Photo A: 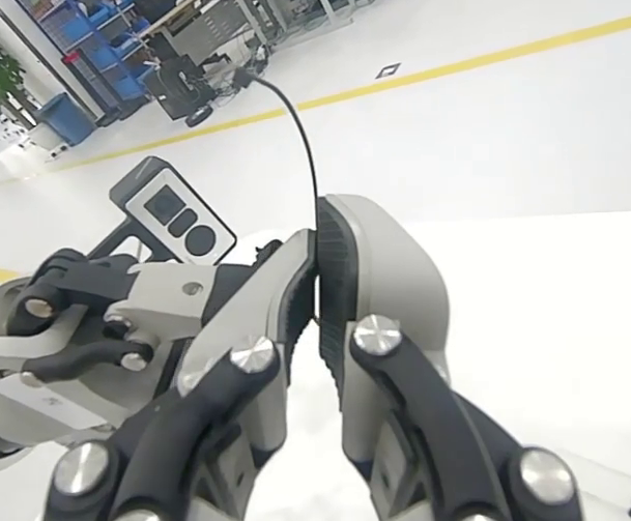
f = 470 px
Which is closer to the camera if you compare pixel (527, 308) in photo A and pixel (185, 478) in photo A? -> Pixel (185, 478) in photo A, by the look of it.
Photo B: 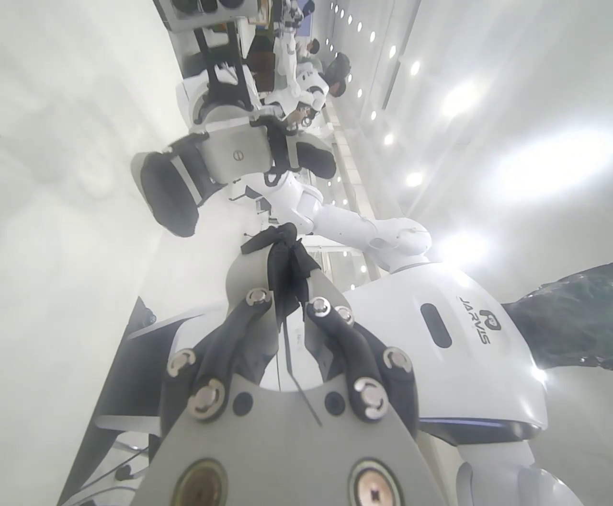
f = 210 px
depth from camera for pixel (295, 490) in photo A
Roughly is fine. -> Somewhere near 14 in.
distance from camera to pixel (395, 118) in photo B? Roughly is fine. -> Depth: 187 in.
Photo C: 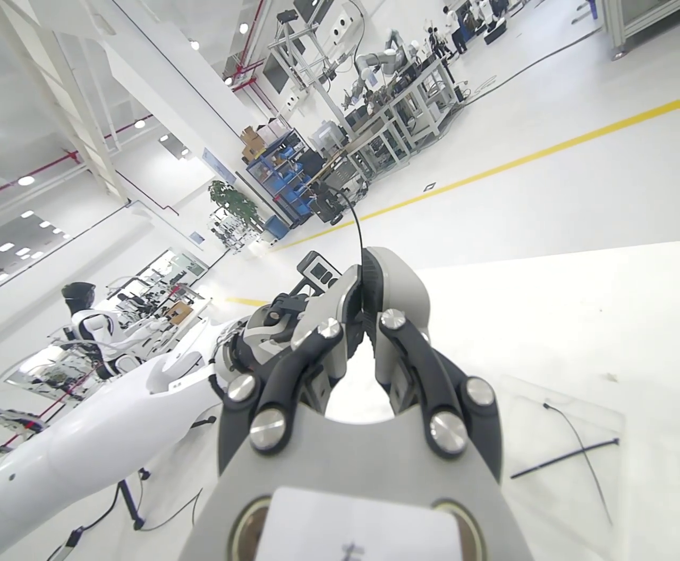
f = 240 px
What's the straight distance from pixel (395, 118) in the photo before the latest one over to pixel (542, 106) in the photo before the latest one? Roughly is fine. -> Roughly 103 in in a straight line.
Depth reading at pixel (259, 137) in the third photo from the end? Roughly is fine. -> I'd say 110 in.
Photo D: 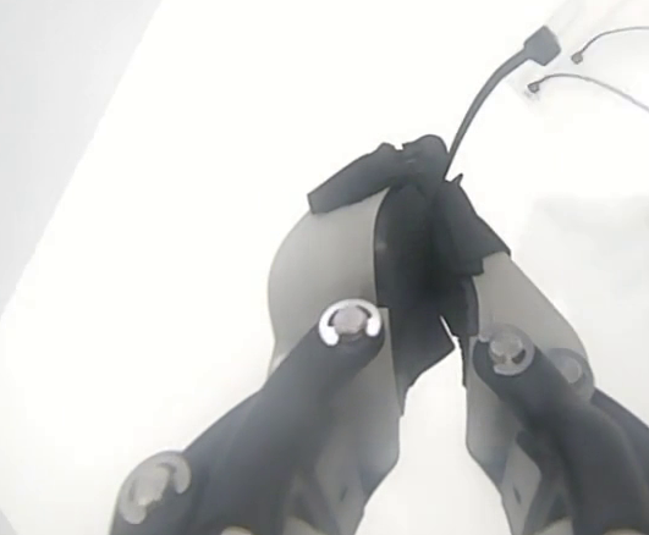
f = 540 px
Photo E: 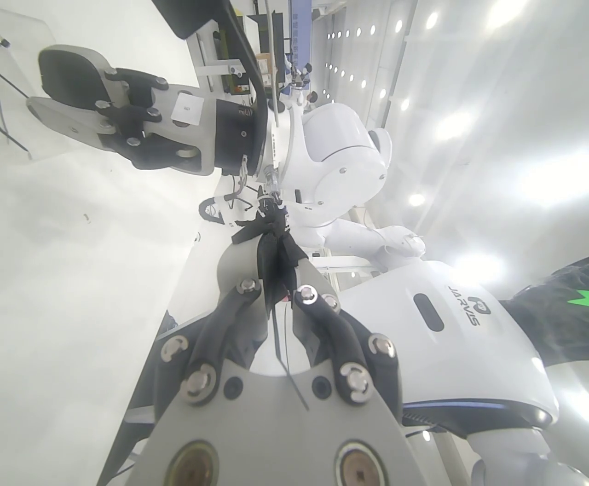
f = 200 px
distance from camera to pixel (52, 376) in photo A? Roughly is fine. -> Roughly 6 in.
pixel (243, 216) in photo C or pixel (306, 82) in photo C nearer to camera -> Should be pixel (306, 82) in photo C.
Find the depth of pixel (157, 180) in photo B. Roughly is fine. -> The depth is 5 in.
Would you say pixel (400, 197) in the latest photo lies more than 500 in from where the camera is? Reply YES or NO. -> NO
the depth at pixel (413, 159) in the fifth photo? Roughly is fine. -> 172 in from the camera.
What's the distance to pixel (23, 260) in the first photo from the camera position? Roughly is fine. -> 127 in from the camera.
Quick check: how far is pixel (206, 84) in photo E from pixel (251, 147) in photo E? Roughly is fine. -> Roughly 107 in.
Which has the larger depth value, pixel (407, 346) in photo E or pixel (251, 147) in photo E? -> Probably pixel (407, 346) in photo E.
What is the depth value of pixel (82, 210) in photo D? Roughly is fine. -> Maybe 17 in.
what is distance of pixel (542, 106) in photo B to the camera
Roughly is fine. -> About 100 in from the camera.
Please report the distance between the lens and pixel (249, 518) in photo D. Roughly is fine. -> Roughly 3 in.
